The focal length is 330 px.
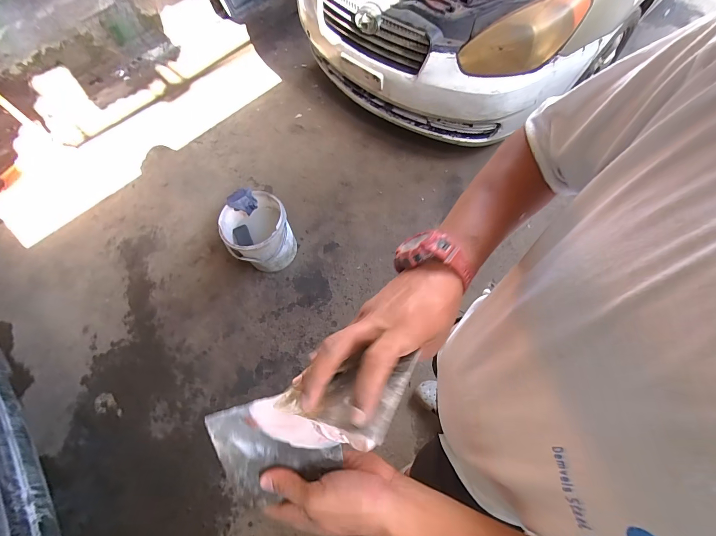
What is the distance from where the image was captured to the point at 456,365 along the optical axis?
1.364 ft

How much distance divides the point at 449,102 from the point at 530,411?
146.6cm

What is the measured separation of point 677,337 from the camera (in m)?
0.181

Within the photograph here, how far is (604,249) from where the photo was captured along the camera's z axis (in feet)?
0.782

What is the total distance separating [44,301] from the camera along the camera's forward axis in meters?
1.655

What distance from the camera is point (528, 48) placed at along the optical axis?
1.261 meters

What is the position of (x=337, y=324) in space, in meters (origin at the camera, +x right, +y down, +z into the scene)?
(-0.095, 0.263, 1.539)

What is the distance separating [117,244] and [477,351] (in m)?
2.089

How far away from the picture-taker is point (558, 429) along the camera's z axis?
25.0 centimetres

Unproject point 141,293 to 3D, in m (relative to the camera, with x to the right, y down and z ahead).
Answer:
(-1.111, 0.129, 1.689)

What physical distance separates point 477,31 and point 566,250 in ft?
4.604

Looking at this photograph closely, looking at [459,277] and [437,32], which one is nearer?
[459,277]

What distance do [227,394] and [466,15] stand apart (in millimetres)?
1860

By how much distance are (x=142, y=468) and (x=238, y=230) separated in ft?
3.525

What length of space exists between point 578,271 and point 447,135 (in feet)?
5.183

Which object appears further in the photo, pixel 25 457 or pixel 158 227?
pixel 158 227

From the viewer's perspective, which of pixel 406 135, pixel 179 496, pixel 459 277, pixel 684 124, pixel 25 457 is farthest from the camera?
pixel 406 135

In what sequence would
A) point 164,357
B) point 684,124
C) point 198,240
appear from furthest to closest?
point 198,240
point 164,357
point 684,124

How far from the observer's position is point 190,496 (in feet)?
4.325

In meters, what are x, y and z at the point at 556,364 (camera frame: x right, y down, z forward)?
(0.156, 0.076, 0.260)

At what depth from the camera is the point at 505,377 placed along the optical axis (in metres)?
0.322

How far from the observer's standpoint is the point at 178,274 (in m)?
1.726

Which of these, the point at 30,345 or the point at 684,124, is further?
the point at 30,345
